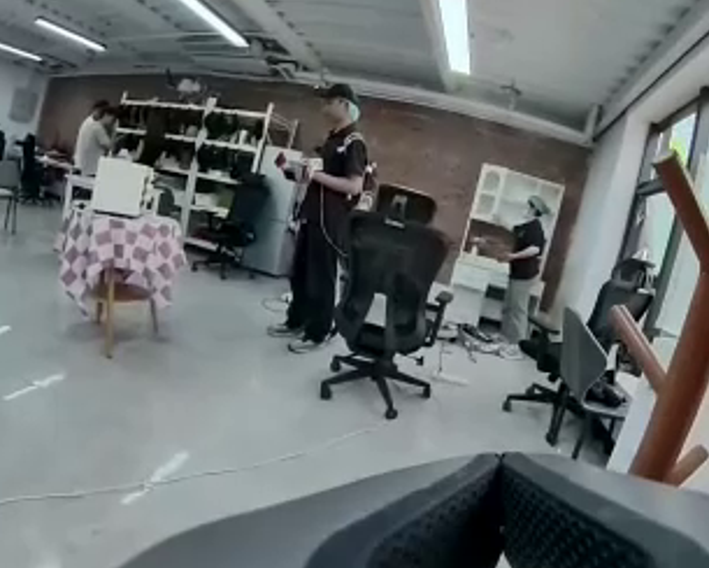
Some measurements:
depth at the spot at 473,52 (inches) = 118
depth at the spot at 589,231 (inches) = 117
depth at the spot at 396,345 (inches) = 69
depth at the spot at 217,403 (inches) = 69
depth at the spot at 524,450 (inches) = 62
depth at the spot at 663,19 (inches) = 55
